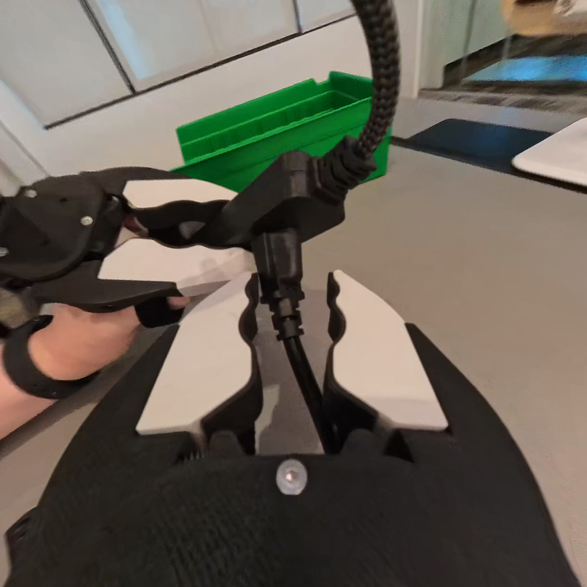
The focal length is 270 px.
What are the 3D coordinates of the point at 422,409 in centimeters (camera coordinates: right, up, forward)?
(3.2, -2.9, 6.6)

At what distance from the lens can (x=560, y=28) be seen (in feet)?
0.734

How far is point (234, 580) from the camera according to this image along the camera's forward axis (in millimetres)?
40

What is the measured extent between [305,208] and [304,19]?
10.786ft

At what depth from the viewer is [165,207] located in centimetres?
16.3

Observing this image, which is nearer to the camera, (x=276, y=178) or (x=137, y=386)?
(x=137, y=386)

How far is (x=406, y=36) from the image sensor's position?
252.1 cm

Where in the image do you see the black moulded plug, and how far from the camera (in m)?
(280, 254), 0.130 m

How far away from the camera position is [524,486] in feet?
0.171

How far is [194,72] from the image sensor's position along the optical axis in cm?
224.2

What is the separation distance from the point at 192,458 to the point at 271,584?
0.033m

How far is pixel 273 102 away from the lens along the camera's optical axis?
44.6 cm

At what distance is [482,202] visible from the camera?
0.288 m

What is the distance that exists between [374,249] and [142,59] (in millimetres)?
2833

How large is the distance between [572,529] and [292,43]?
3.223m

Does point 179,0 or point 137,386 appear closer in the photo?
point 137,386

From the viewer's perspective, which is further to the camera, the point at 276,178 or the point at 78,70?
the point at 78,70

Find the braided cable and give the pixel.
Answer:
(377,75)

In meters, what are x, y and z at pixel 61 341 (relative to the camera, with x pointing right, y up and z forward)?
(-0.160, -0.033, 0.188)
